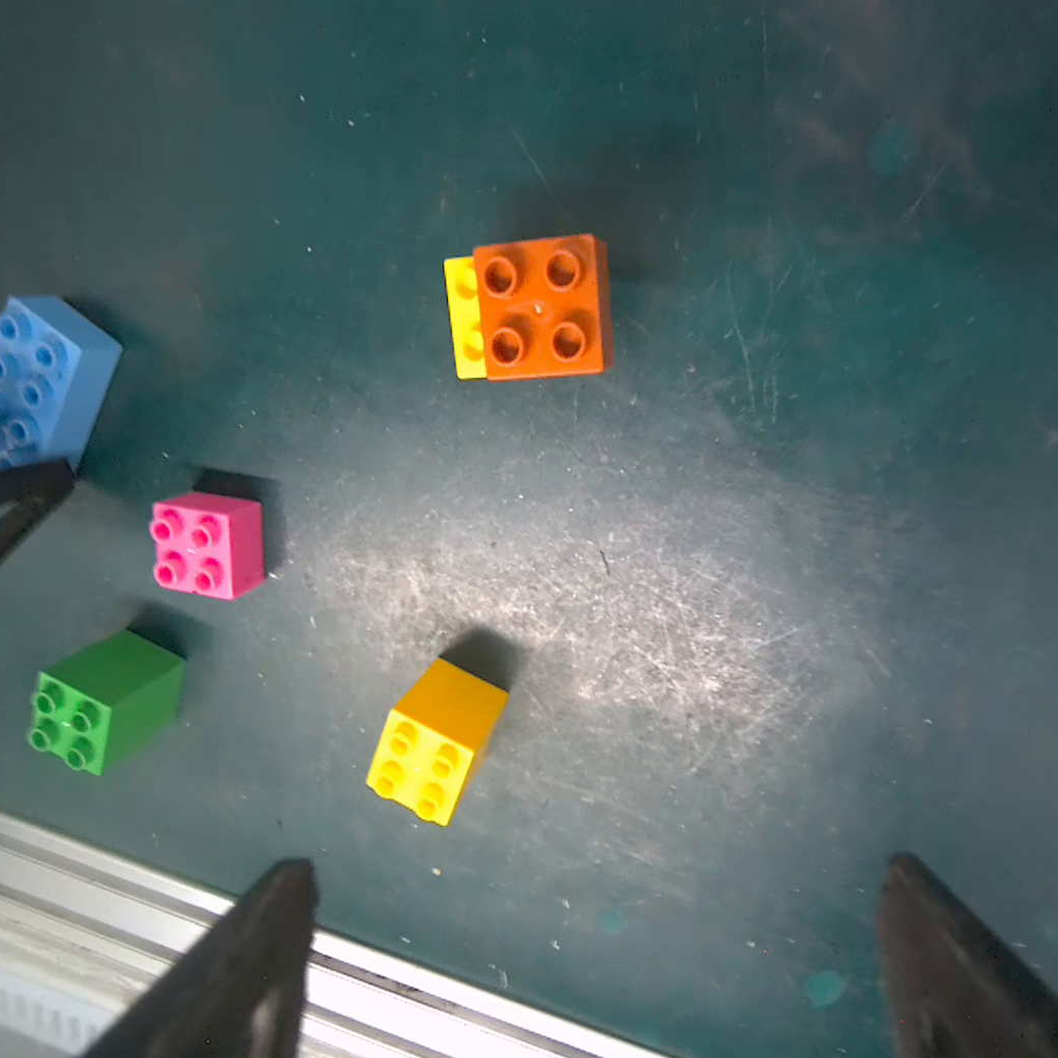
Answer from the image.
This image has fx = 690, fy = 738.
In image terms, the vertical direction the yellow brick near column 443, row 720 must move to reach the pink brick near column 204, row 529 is up.
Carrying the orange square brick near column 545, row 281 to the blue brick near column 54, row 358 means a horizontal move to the left in the frame.
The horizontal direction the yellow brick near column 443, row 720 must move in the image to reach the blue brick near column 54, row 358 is left.
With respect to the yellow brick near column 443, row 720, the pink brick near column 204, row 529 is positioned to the left in the frame.
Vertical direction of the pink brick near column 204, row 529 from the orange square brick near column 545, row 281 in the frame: down
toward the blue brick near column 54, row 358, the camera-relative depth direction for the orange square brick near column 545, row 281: farther
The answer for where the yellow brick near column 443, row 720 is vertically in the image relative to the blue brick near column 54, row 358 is down.
